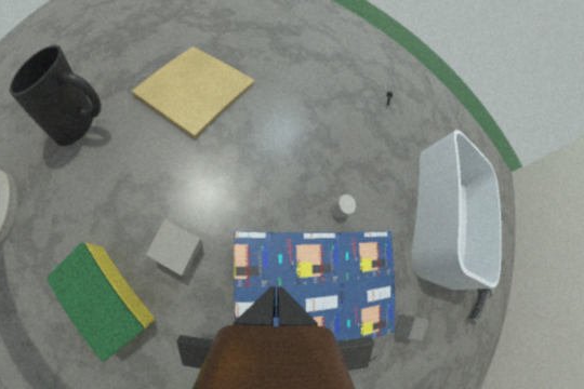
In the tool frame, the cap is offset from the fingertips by 6.8 cm to the right, 5.9 cm up and 7.9 cm forward.
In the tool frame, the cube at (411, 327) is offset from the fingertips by 15.5 cm to the right, 8.1 cm down and 5.0 cm forward.
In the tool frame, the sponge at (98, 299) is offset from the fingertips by 13.7 cm to the left, 1.0 cm down and 2.4 cm back.
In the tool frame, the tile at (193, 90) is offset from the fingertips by 9.8 cm to the left, 19.4 cm up and 9.0 cm forward.
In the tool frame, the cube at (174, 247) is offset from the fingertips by 7.9 cm to the left, 3.0 cm up and 1.4 cm forward.
